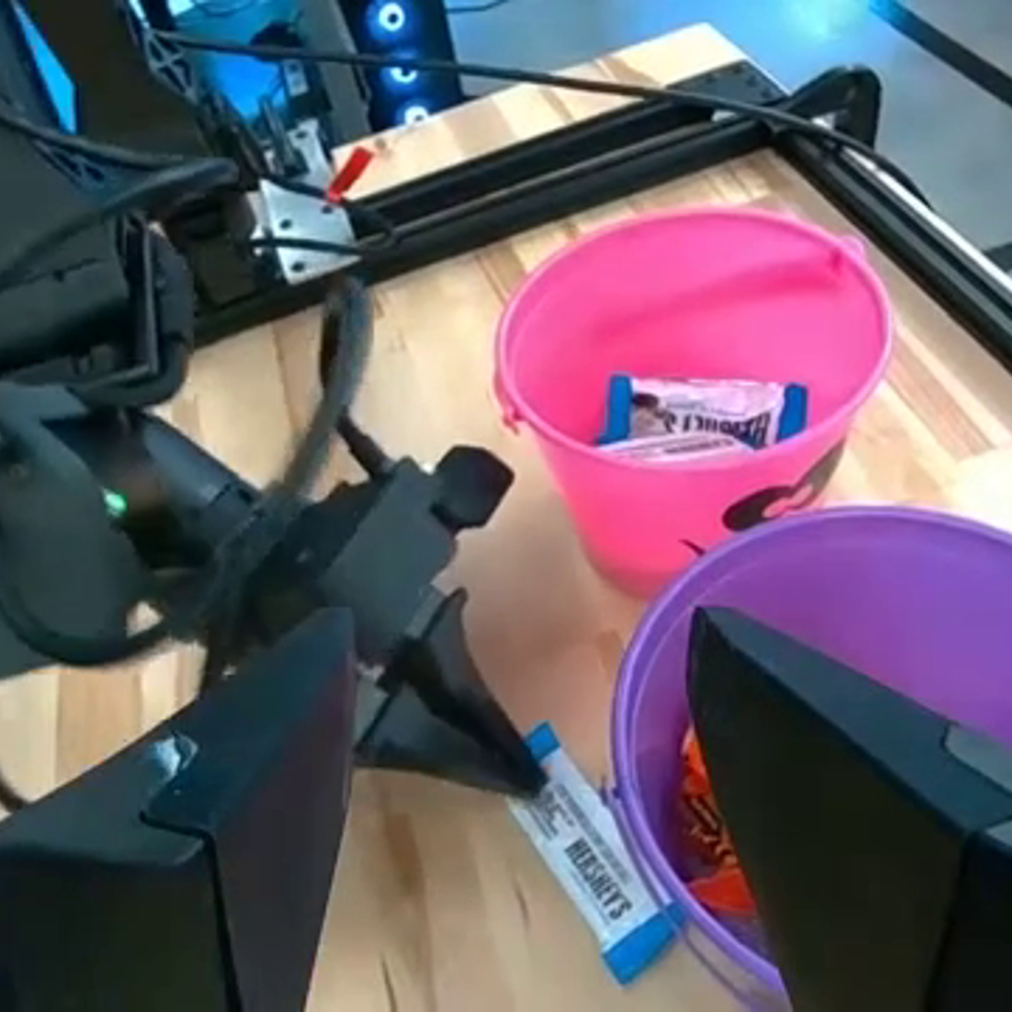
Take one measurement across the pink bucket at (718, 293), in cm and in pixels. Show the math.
Physical size ≈ 14.4 cm
Edge pixels: (546, 458), (869, 270)
Size in the image = √((869 − 546)² + (458 − 270)²) = 374 px
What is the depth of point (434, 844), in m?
0.36
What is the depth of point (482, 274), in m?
0.58
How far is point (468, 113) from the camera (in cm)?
69.7
